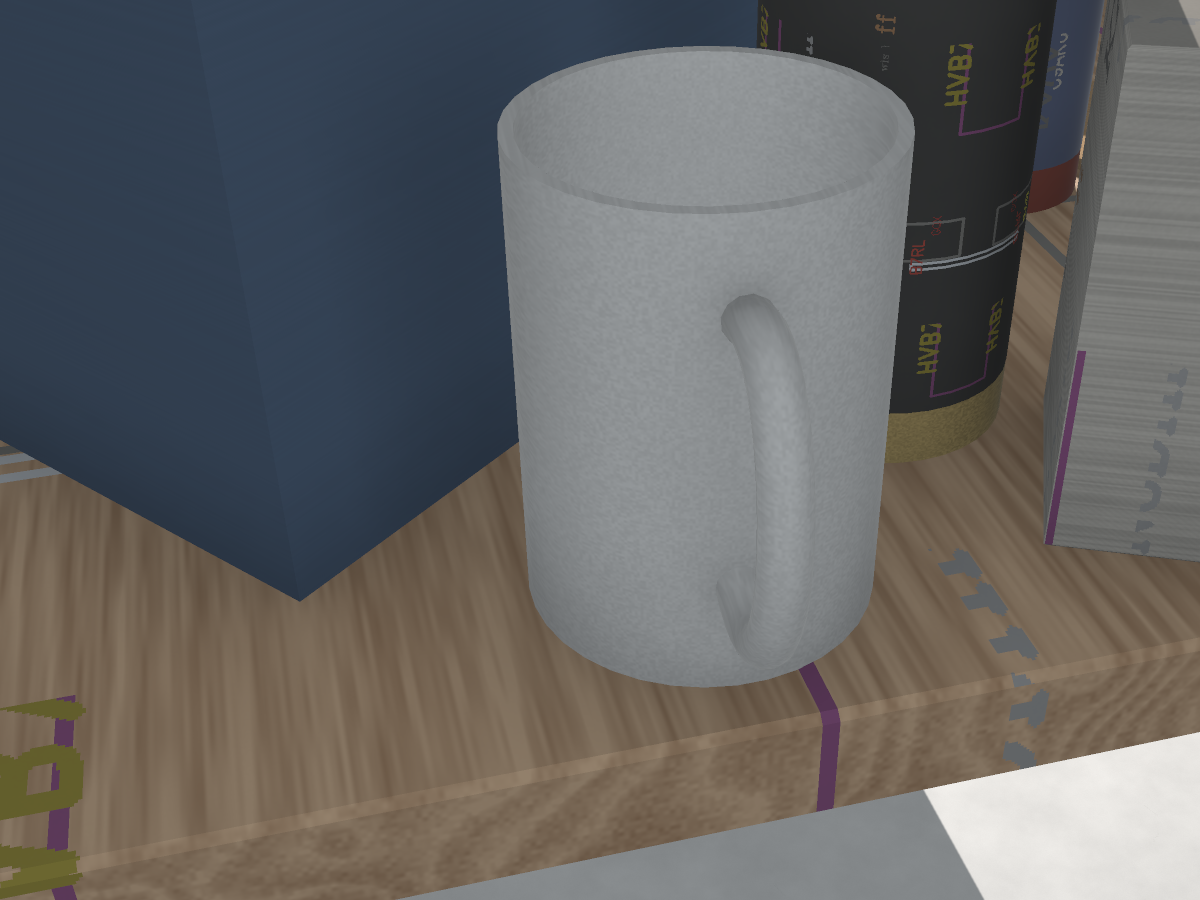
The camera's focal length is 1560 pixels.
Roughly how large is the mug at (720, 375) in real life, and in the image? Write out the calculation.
Real size ≈ 13.5 cm
Edge pixels: (700, 46), (740, 684)
Size in the image = √((740 - 700)² + (684 - 46)²) = 639 px
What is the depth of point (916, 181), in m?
0.35
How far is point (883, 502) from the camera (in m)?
0.38
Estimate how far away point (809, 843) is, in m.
1.32
